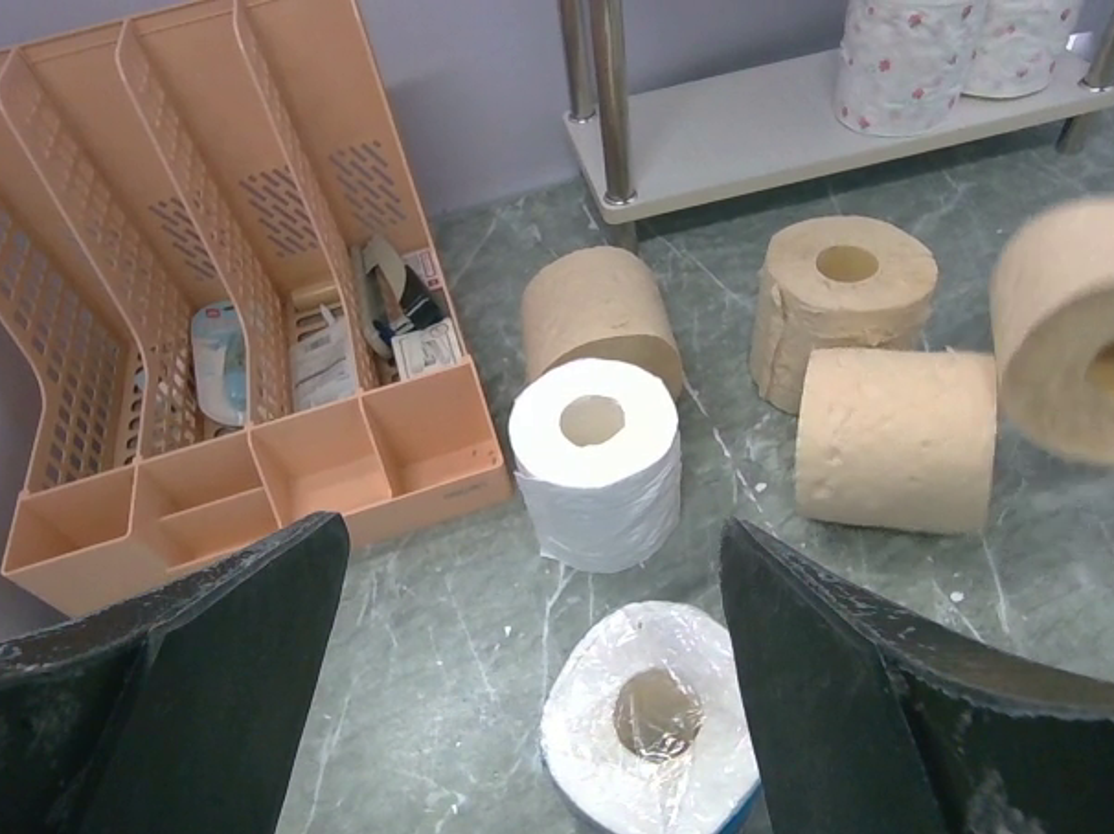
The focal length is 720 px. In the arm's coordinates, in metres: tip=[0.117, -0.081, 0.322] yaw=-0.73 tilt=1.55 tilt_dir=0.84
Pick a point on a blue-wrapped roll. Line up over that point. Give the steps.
Blue-wrapped roll: at (649, 735)
Going straight down, the gripper lands at: (620, 788)
Gap right in the image ≈ 0.014 m
Gap up in the image ≈ 0.022 m
Image right, in the arm's axes = (cos(yaw), sin(yaw)) = (cos(-0.73), sin(-0.73)) = (0.745, -0.667)
Image up, in the arm's axes = (-sin(yaw), cos(yaw)) = (0.667, 0.745)
Move = gap right * image right + gap up * image up = 0.014 * (0.745, -0.667) + 0.022 * (0.667, 0.745) = (0.025, 0.007) m
Goal = tip + move = (0.117, -0.081) + (0.025, 0.007) = (0.142, -0.074) m
Length of the move = sqrt(0.025^2 + 0.007^2) = 0.026 m
Already lined up (within 0.02 m)? 0.026 >= 0.02, so no
